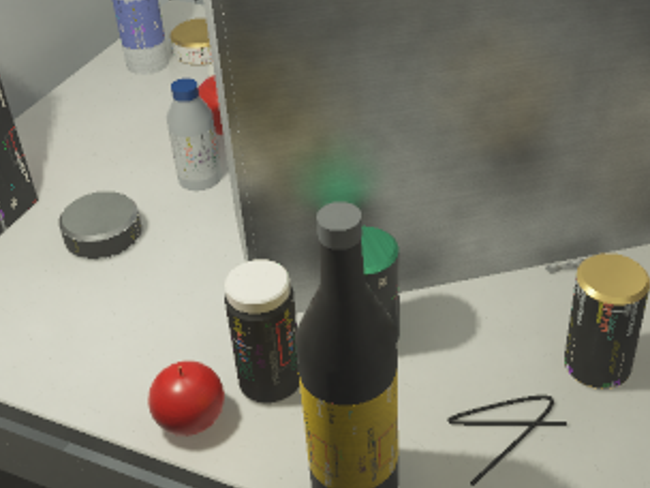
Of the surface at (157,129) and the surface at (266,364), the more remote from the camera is the surface at (157,129).
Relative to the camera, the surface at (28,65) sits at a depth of 1357 millimetres.
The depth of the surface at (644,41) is 860 millimetres.
